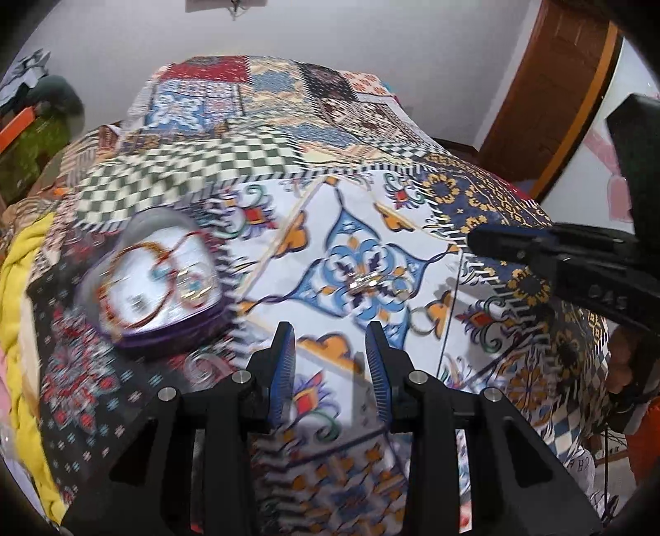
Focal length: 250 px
Taking depth into account, the spot at pixel <394, 100> and the spot at pixel <406, 77> are 40.5 inches apart.
From where the picture was taken, the spot at pixel <485, 284> is about 7.2 inches away.
Of the pair the spot at pixel <394, 100> and the spot at pixel <295, 135>, the one farther out is the spot at pixel <394, 100>.
The spot at pixel <295, 135> and the spot at pixel <307, 118> sit about 6.0 inches from each other.
The spot at pixel <406, 77> lies at roughly 50.5 inches from the camera.
From the viewpoint, the spot at pixel <382, 160> is farther than the spot at pixel <536, 238> by approximately 5.7 inches.
